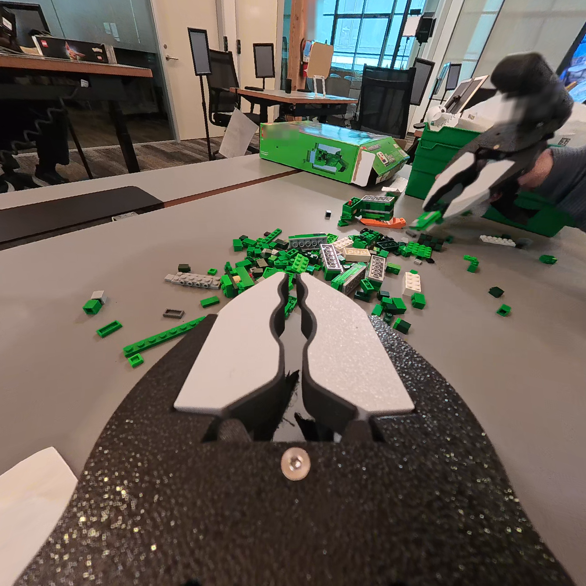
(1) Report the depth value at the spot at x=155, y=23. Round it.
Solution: approximately 2.8 m
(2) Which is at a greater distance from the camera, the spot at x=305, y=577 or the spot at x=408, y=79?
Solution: the spot at x=408, y=79
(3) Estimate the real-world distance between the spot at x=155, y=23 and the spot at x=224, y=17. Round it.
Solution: approximately 1.0 m
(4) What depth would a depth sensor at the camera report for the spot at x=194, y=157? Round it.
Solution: approximately 3.1 m
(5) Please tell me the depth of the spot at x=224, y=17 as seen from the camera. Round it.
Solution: approximately 3.3 m
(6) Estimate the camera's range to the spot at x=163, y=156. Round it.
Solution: approximately 3.0 m
